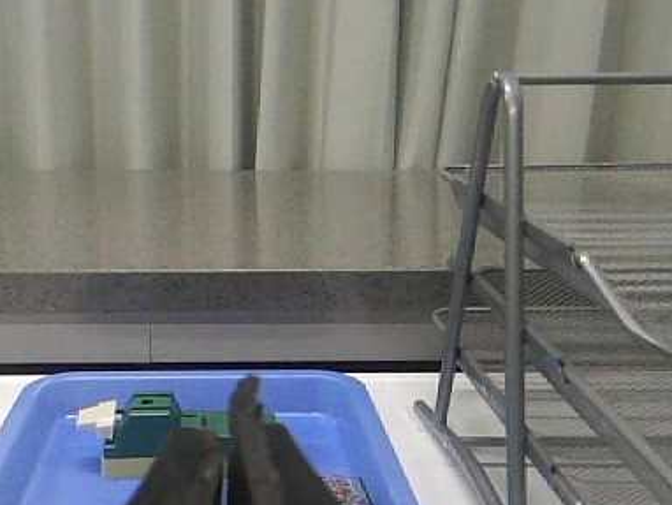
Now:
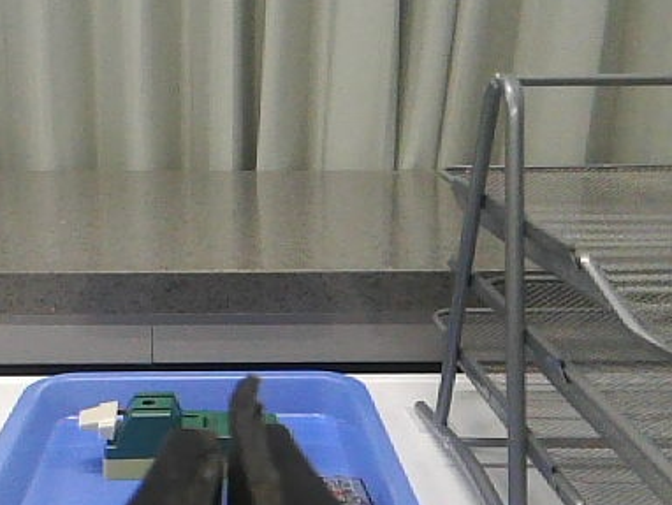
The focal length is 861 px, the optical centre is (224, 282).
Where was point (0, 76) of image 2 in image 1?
out of view
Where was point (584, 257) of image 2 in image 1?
[584, 256]
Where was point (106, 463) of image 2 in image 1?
[105, 462]
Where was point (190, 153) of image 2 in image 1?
[189, 153]
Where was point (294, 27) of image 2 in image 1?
[293, 26]
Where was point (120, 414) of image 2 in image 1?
[119, 413]
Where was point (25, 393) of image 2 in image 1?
[23, 392]
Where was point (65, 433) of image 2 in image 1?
[64, 432]
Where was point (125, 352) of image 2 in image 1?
[124, 352]
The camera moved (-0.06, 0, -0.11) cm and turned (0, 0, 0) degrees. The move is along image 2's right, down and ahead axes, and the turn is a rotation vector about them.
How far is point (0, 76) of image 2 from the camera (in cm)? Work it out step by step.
Same point in image 1: out of view, so can't triangulate
Estimated depth ≈ 134.2 cm
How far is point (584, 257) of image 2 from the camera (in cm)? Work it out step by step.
Same point in image 1: (584, 256)
Lens distortion: small
Corrected for the turn = (584, 256) rotated by (0, 0, 0) degrees = (584, 256)
Parallax in y = 256 - 257 = -1 px, too small to triangulate
Estimated depth ≈ 40.3 cm
